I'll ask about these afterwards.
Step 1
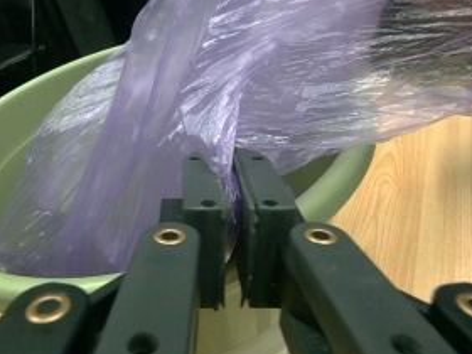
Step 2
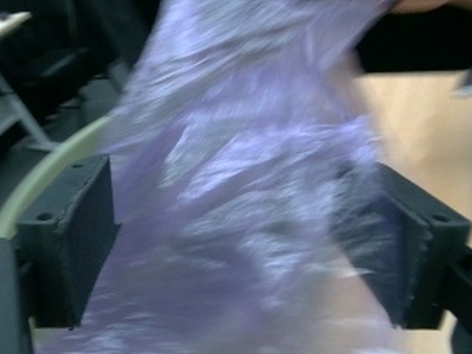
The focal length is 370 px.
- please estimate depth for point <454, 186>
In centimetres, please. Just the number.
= 40.0
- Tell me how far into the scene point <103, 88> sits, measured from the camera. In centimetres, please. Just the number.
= 241.8
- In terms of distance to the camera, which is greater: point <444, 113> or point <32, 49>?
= point <32, 49>
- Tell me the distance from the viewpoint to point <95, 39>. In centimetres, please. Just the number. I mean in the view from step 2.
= 196.4
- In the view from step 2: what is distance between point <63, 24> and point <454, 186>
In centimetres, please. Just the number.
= 210.9
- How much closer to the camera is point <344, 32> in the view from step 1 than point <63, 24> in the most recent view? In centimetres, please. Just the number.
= 179.2
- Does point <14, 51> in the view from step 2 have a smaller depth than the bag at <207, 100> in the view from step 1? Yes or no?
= no
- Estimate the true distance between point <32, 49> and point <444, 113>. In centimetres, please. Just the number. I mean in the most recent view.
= 227.0
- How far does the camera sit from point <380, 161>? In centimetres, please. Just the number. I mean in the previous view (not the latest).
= 43.3
